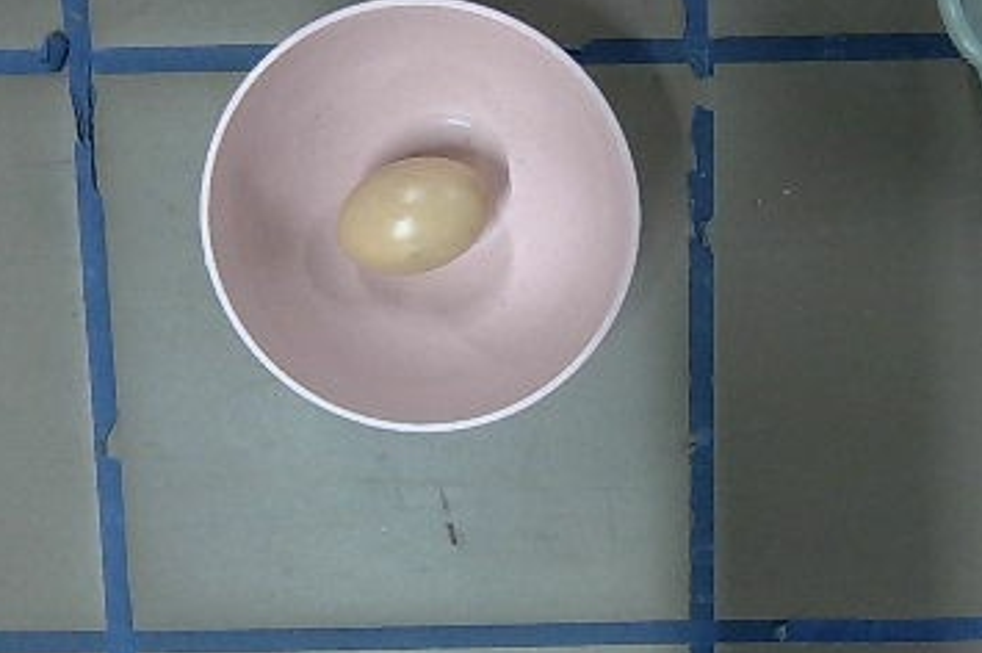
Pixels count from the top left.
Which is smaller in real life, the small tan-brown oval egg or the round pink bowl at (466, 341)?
The small tan-brown oval egg.
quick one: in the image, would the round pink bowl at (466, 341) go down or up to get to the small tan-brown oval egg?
Up.
